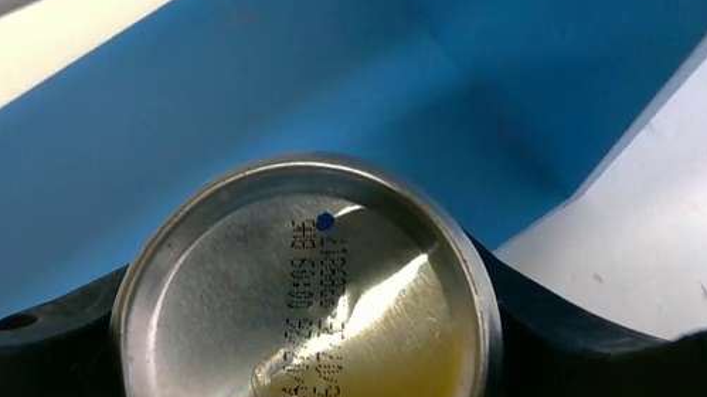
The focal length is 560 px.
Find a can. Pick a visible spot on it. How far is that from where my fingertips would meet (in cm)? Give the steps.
Where the fingertips would meet: at (330, 225), depth: about 14.9 cm
Can: at (308, 332), depth: about 7.9 cm
Forward = object depth - fingertip depth = 7.9 - 14.9 = -7.0 cm
Right of the fingertips: about -0.1 cm
Down from the fingertips: about 0.6 cm
Distance = sqrt(forward^2 + right^2 + down^2) = sqrt((-7.0)^2 + (-0.1)^2 + 0.6^2) = 7.0 cm
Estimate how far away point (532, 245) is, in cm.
23.3
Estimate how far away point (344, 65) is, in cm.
26.2
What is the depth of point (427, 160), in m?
0.24
